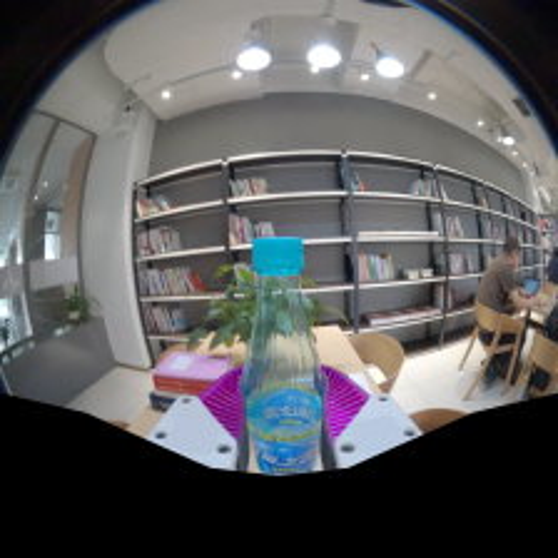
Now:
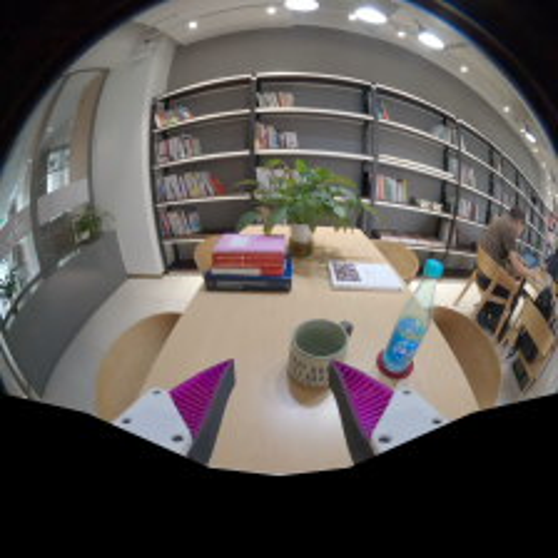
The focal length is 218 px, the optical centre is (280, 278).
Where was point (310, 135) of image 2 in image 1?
[286, 223]
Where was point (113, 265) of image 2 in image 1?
[101, 351]
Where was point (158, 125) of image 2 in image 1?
[139, 214]
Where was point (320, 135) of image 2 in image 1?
[296, 222]
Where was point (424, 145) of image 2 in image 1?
[405, 208]
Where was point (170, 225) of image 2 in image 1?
[155, 320]
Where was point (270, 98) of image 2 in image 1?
[243, 185]
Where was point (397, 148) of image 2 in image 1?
[376, 220]
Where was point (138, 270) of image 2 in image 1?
[126, 360]
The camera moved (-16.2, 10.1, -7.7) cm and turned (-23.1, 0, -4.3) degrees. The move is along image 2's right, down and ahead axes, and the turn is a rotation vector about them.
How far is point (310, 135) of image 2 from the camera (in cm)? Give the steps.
In image 1: (286, 223)
Lens distortion: too large to triangulate
Depth by eye ≈ 178.5 cm
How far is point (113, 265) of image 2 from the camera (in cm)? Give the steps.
In image 1: (101, 351)
Lens distortion: too large to triangulate
Depth by eye ≈ 198.0 cm
